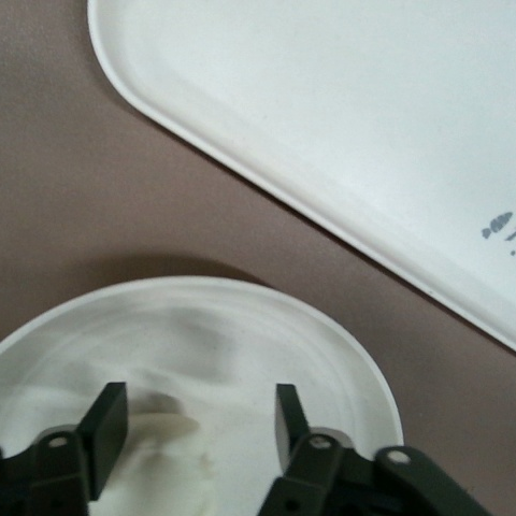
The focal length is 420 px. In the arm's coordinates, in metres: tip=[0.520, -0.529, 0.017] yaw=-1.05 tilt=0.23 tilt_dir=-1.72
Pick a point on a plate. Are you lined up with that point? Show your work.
Plate: at (202, 348)
Where the gripper would land: (196, 405)
Offset right in the image: about 0.003 m
Offset up in the image: about 0.026 m
Image right, in the arm's axes = (cos(yaw), sin(yaw)) = (cos(-1.05), sin(-1.05)) = (0.498, -0.867)
Image up, in the arm's axes = (-sin(yaw), cos(yaw)) = (0.867, 0.498)
Move = offset right * image right + offset up * image up = 0.003 * (0.498, -0.867) + 0.026 * (0.867, 0.498) = (0.024, 0.010) m
Target = tip + move = (0.520, -0.529) + (0.024, 0.010) = (0.544, -0.519) m
Length of the move = sqrt(0.024^2 + 0.010^2) = 0.026 m
Lined up (within 0.02 m)? 0.026 >= 0.02, so no
